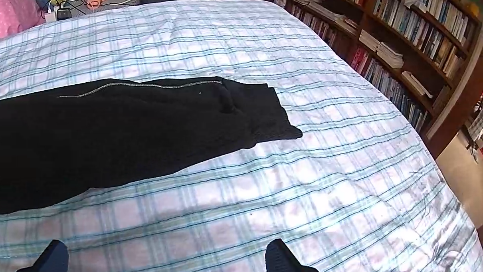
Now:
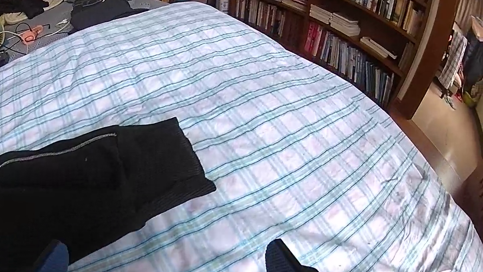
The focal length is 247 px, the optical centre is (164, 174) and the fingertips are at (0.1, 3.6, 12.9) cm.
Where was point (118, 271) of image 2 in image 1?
[226, 181]
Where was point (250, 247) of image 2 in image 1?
[322, 184]
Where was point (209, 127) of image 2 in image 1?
[290, 98]
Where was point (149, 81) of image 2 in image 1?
[240, 54]
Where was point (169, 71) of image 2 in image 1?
[255, 51]
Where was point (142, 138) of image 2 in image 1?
[244, 90]
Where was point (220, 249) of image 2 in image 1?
[304, 179]
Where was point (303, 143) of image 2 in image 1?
[357, 127]
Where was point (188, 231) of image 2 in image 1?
[281, 161]
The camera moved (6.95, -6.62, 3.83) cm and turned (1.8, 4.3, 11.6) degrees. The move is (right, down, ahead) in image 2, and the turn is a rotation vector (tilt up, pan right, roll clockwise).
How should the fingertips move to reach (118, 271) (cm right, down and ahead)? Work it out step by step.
Match in image 1: (226, 181)
Lens distortion: too large to triangulate
Depth by eye ≈ 16.5 cm
Right of the camera ≈ -3.3 cm
Down from the camera ≈ 7.0 cm
Offset = (right, down, depth) − fingertips = (-3.3, 7.0, 16.5) − (0.1, 3.6, 12.9) = (-3.4, 3.4, 3.6) cm
Between the fingers? no
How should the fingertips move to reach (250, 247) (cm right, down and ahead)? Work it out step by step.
Match in image 1: (322, 184)
Lens distortion: too large to triangulate
Depth by eye ≈ 16.6 cm
Right of the camera ≈ 6.2 cm
Down from the camera ≈ 5.3 cm
Offset = (right, down, depth) − fingertips = (6.2, 5.3, 16.6) − (0.1, 3.6, 12.9) = (6.1, 1.7, 3.7) cm
Between the fingers? no
